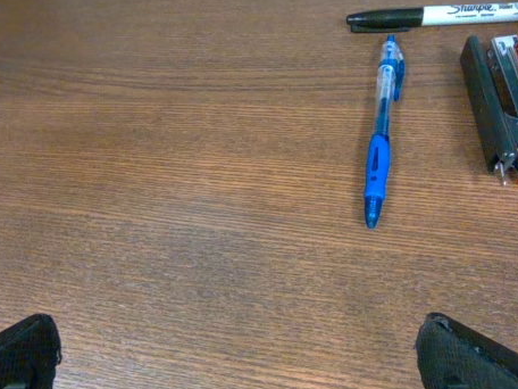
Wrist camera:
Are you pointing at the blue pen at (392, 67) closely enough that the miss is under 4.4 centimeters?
no
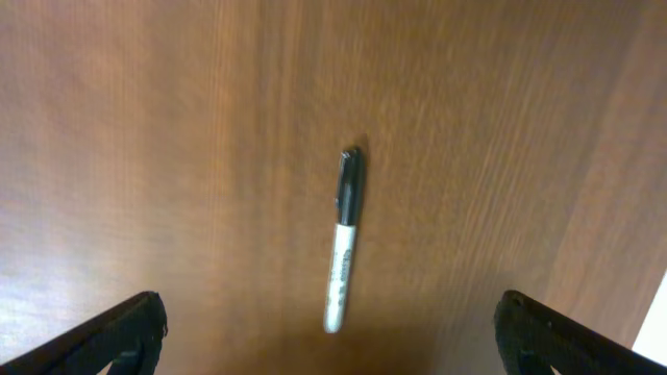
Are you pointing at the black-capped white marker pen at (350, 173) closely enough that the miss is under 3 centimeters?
yes
